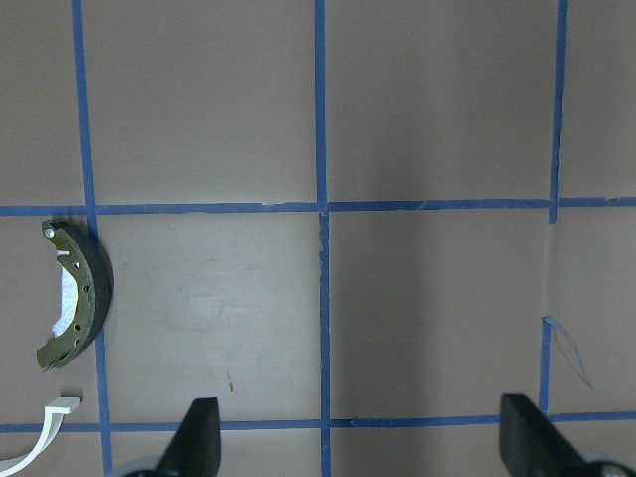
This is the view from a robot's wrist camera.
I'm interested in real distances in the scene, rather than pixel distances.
- How far is it from point <518, 63> over to point <283, 287>? Round it.
- 33 cm.
- How far is it from point <453, 231> over to point <187, 250>? Round it.
- 28 cm.
- How far is it from point <407, 461> over to point <8, 277>? Round it.
- 48 cm.
- How far back from the lens is point <8, 277>? Round it.
- 48 cm.
